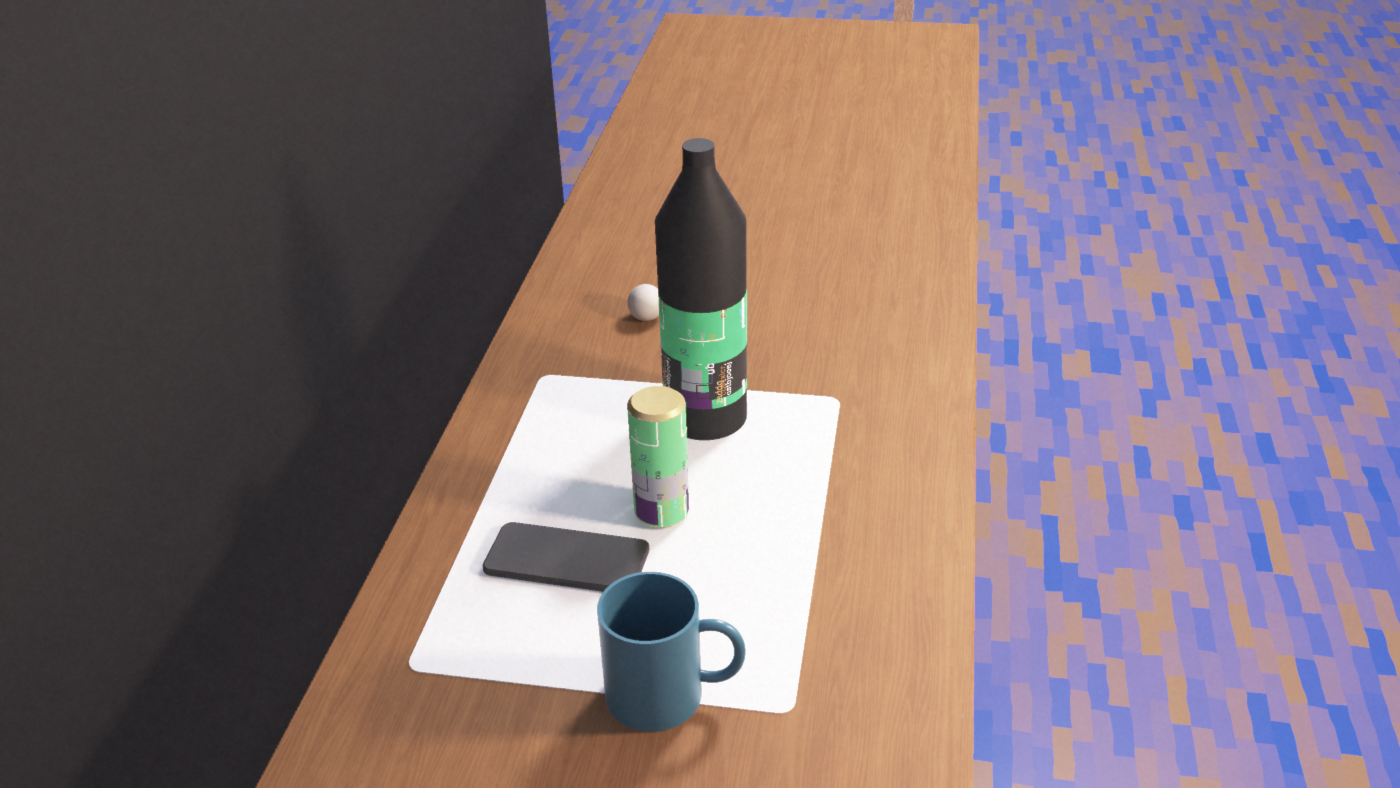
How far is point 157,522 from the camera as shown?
1.306m

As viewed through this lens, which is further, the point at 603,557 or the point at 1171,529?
the point at 1171,529

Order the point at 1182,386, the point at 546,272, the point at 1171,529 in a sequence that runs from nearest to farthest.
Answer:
the point at 546,272 < the point at 1171,529 < the point at 1182,386

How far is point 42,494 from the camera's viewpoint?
1.127 m

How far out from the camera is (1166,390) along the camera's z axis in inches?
108.69

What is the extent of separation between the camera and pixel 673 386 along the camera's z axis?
138.1 cm

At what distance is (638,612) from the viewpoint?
44.16 inches

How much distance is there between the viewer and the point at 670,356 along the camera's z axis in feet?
4.468

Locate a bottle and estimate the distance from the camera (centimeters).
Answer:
(703, 295), 130.3 centimeters

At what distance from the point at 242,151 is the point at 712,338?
0.532m

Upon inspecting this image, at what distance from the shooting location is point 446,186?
202.6 cm

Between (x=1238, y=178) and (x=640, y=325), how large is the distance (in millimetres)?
2457

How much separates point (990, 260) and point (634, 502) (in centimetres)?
208.8

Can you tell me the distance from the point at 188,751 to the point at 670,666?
0.629 m

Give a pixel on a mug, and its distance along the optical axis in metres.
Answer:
(661, 667), 1.053 metres

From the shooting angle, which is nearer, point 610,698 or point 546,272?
point 610,698

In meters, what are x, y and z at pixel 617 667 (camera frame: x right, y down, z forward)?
(-0.064, 0.214, 1.063)

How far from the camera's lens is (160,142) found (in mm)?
1260

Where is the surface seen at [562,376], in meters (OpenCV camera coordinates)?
(-0.152, -0.019, 1.505)
